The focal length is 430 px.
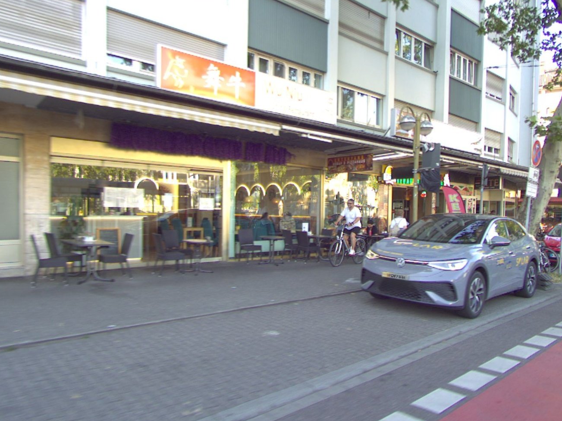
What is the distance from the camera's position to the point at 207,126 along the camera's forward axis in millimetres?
10436

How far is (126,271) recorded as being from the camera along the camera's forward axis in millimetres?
8904

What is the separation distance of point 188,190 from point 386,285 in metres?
12.2

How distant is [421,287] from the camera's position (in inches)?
257

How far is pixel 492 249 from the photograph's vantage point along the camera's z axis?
7.05 meters

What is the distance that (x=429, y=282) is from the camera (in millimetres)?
6479

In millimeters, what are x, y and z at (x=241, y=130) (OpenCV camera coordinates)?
(-1017, -1982, 11055)

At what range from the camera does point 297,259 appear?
1215 centimetres

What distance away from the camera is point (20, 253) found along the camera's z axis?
8.33 meters

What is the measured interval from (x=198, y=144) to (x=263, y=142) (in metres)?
2.22

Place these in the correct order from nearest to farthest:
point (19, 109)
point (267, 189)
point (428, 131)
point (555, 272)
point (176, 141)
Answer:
point (19, 109) → point (176, 141) → point (555, 272) → point (428, 131) → point (267, 189)

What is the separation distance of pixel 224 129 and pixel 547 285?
826 cm

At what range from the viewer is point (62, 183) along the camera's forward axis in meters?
14.5

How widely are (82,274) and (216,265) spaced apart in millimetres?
3058

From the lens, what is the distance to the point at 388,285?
688 centimetres

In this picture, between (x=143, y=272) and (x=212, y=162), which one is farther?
(x=212, y=162)

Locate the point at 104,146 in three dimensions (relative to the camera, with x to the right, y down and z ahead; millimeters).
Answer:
(-3841, -1341, 9247)

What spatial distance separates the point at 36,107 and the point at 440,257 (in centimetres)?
792

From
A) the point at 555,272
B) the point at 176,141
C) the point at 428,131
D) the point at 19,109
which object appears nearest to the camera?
the point at 19,109

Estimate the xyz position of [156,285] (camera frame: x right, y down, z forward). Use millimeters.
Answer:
(-2273, 1327, 7746)

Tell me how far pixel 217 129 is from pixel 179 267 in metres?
3.40

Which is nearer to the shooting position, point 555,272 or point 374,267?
point 374,267
